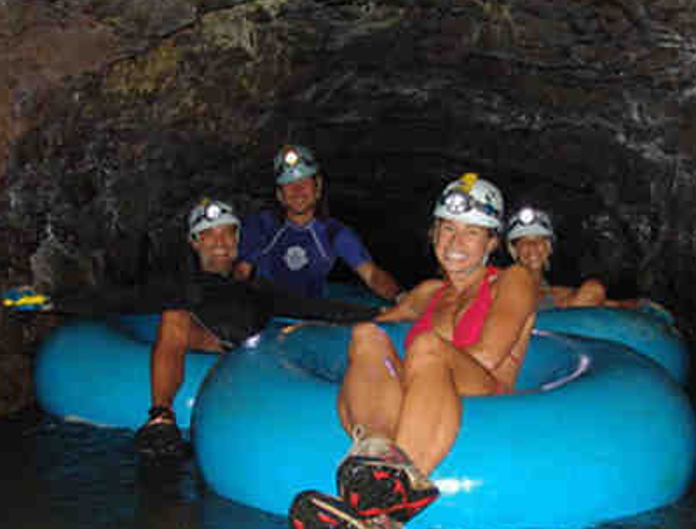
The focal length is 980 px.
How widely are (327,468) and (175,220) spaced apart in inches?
215

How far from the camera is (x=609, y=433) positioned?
3.78 m

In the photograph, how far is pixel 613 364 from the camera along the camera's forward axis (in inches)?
168

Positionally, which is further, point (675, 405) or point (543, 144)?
point (543, 144)

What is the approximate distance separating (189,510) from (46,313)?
2774mm

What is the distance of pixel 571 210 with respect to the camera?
1093cm

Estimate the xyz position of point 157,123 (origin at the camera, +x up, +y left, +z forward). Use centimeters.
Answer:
(98, 132, 690)

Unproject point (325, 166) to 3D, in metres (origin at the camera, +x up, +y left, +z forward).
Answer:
(1.01, 0.23, 10.26)

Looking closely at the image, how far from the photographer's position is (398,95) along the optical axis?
8.07 metres

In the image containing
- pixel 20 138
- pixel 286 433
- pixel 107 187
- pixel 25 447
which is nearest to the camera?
pixel 286 433

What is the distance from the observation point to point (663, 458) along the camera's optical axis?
389 centimetres

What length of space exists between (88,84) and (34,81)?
0.40 meters

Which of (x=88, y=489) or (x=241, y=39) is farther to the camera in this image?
(x=241, y=39)

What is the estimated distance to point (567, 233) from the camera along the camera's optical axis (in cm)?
1157

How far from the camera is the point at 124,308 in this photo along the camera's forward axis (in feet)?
18.4

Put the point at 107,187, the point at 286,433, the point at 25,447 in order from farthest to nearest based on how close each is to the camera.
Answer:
the point at 107,187 → the point at 25,447 → the point at 286,433

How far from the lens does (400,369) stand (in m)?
3.74

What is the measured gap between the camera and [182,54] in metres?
6.53

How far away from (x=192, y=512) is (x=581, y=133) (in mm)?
5474

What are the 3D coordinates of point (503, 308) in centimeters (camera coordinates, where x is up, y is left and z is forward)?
(-17, -62, 390)

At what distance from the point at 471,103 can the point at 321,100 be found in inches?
49.7

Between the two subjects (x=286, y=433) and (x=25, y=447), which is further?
(x=25, y=447)

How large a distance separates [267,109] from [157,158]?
3.03ft
